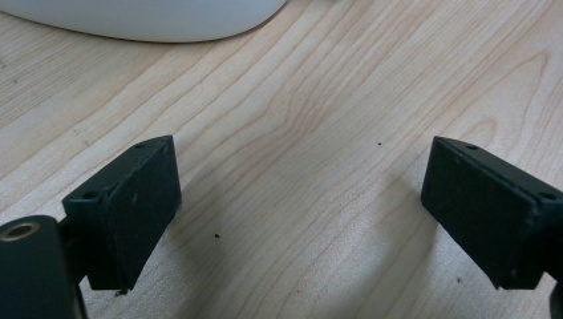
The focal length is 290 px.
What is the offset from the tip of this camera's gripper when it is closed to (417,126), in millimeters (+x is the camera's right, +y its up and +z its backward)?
(44, 15, -1)

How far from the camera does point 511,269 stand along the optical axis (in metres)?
0.062

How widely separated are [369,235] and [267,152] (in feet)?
0.152

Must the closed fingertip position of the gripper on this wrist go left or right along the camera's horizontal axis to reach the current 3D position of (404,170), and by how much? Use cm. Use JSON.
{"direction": "right", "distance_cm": 3.5}

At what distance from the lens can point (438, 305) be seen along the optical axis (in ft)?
0.288

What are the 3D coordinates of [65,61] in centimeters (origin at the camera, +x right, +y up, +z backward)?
(-9.4, 4.3, -12.4)

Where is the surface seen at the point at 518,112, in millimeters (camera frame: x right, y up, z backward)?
(96, 19, -116)

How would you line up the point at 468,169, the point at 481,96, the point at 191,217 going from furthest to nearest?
the point at 481,96 → the point at 191,217 → the point at 468,169

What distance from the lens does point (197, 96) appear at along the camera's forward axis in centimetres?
11.7

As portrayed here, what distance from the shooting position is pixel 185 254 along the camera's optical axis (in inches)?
3.66

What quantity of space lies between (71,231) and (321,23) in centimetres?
12.6

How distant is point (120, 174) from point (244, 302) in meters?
0.052

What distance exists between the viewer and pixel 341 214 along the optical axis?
99 millimetres

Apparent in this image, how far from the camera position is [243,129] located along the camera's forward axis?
0.112m

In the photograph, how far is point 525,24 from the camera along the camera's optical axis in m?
0.136

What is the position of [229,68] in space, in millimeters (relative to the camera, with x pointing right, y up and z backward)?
(-23, 39, -123)

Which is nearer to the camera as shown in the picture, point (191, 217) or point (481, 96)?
point (191, 217)

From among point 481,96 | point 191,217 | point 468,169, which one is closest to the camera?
point 468,169

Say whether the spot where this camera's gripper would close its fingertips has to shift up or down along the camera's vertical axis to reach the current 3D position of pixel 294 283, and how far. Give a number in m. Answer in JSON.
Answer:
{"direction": "down", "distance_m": 0.037}

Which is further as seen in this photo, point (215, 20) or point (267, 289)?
point (215, 20)

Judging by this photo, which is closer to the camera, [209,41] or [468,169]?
[468,169]

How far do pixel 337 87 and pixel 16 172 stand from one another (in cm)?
12.6

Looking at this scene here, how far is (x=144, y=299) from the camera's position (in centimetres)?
8.8

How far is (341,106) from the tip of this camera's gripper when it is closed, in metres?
0.028

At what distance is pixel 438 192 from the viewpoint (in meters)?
0.084

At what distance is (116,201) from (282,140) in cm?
6.2
